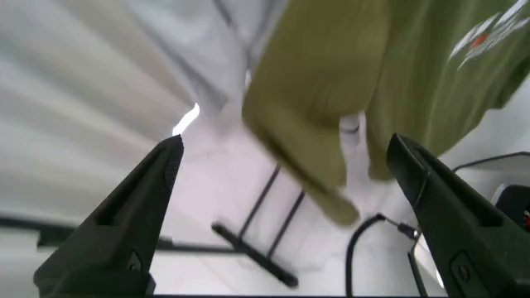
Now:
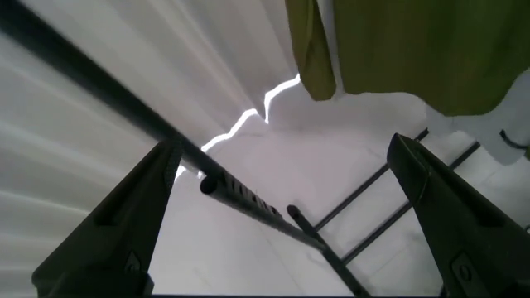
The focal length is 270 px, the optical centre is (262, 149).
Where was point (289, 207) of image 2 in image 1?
[213, 223]
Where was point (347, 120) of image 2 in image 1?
[243, 132]
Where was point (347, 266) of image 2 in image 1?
[272, 258]
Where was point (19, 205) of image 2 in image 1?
out of view
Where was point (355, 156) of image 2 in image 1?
[256, 161]
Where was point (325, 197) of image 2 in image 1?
[241, 206]
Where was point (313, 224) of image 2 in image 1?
[236, 233]
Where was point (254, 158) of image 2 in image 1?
[175, 192]
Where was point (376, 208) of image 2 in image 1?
[282, 200]
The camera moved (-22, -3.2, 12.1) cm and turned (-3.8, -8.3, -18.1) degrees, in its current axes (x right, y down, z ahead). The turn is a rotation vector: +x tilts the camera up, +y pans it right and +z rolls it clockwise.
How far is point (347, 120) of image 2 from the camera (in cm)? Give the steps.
Same point in image 1: (243, 132)
Lens distortion: small
With the camera's turn undone = (243, 132) rotated by (3.8, 8.3, 18.1) degrees = (291, 115)
Shift in x = 291 - 347 = -56 px
Pixels from centre = 291 - 262 = 29 px
Depth = (focal length × move right - pixels from centre × move ahead) / shift = (270 × (-22) - 29 × 12.1) / (-56) = (-5940 - 350.9) / (-56) = -6290.9 / (-56) = 112.3 cm
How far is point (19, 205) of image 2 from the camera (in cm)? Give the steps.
Same point in image 1: out of view, so can't triangulate
Depth ≈ 89.8 cm
